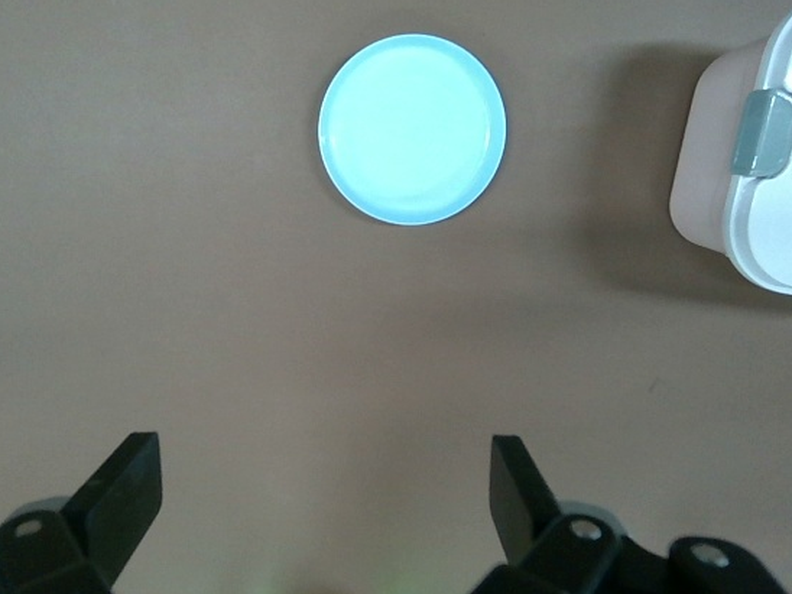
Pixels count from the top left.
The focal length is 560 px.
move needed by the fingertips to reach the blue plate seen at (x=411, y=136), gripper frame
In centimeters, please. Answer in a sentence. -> The displacement from the fingertips to the blue plate seen at (x=411, y=136) in the end-effector frame is 6.1cm to the right, 14.6cm up and 41.9cm forward.
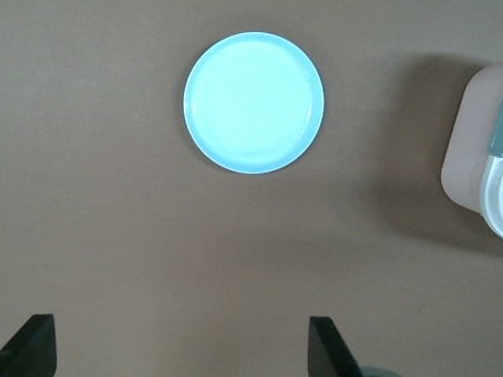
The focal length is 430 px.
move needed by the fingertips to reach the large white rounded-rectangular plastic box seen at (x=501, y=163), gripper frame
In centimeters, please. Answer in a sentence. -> The displacement from the fingertips to the large white rounded-rectangular plastic box seen at (x=501, y=163) in the end-effector frame is 31.7cm to the right, 5.3cm up and 28.9cm forward.
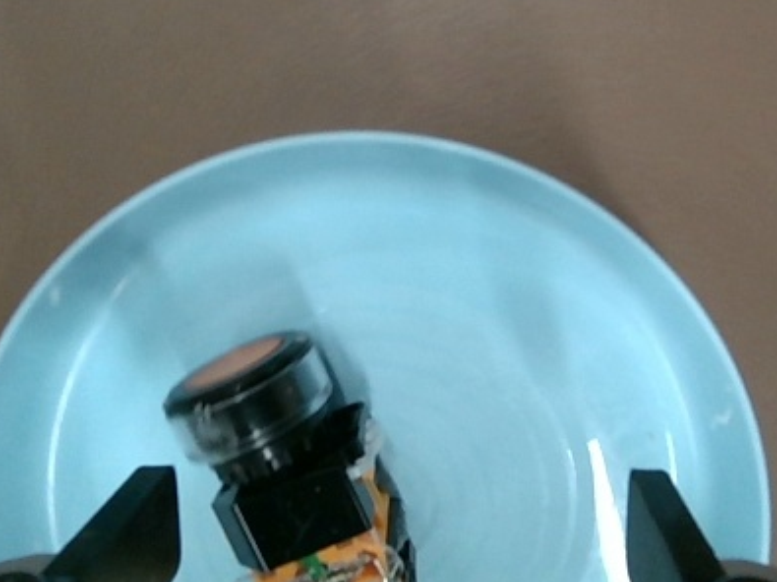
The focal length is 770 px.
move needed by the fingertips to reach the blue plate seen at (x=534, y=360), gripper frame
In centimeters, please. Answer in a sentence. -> The displacement from the fingertips to the blue plate seen at (x=534, y=360) in the end-effector frame is 3.0cm to the right, 2.7cm up and 2.3cm forward.
